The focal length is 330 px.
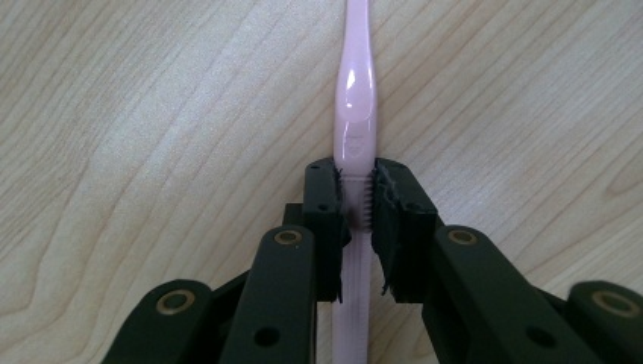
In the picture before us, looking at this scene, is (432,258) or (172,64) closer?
(432,258)

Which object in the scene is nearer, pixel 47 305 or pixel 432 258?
pixel 432 258

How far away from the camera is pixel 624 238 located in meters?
0.12

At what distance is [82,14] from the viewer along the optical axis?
0.09m

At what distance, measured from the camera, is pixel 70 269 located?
11.2cm

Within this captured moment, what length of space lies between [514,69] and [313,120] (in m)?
0.06

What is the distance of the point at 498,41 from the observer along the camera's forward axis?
99 mm

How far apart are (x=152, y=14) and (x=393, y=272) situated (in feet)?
0.32

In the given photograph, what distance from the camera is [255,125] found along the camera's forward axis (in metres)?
0.10

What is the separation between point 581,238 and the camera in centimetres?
11.5

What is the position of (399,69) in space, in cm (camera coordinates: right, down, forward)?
(2.4, -3.4, 10.0)

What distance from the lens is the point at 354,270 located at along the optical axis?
96 millimetres

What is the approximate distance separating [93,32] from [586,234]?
17.2 cm

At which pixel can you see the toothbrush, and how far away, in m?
[354, 114], 0.086 m

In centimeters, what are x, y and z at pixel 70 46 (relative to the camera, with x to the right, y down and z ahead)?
(-7.3, -4.0, 9.5)

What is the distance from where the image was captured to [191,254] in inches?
4.40

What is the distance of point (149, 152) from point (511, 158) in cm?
11.7

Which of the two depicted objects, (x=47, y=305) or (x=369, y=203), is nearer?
(x=369, y=203)
